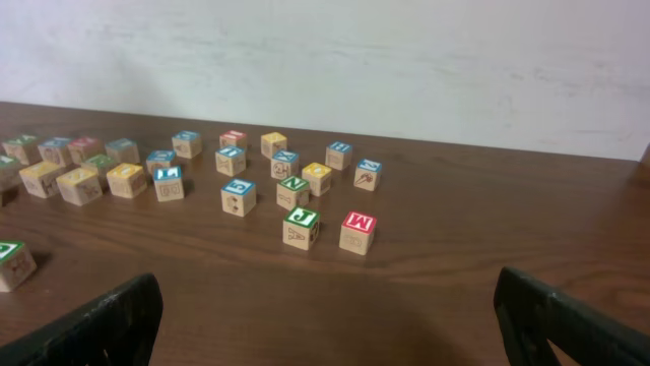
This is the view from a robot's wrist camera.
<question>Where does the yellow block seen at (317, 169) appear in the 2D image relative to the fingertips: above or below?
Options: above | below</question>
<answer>above</answer>
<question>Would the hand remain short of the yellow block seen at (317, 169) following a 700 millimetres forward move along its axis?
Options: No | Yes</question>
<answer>No</answer>
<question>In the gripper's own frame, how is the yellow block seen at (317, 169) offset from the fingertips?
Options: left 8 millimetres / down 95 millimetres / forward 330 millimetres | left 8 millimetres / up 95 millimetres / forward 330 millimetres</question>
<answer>left 8 millimetres / down 95 millimetres / forward 330 millimetres</answer>
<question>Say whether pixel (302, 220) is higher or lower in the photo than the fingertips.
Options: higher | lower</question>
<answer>higher</answer>
